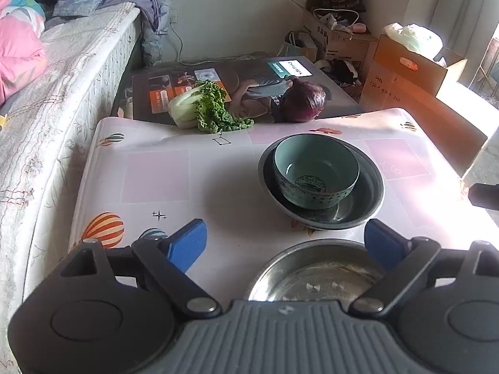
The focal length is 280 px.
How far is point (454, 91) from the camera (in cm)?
100.1
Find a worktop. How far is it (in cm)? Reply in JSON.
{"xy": [154, 175], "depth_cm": 38.5}
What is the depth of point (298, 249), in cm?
29.2
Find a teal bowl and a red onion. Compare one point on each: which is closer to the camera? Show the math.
Teal bowl: at (315, 172), depth ≈ 41.7 cm
Red onion: at (306, 105), depth ≈ 56.8 cm
Depths: 41.7 < 56.8
Closer: teal bowl
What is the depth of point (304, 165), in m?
0.415
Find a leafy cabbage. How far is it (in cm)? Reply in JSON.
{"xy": [207, 109], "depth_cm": 51.2}
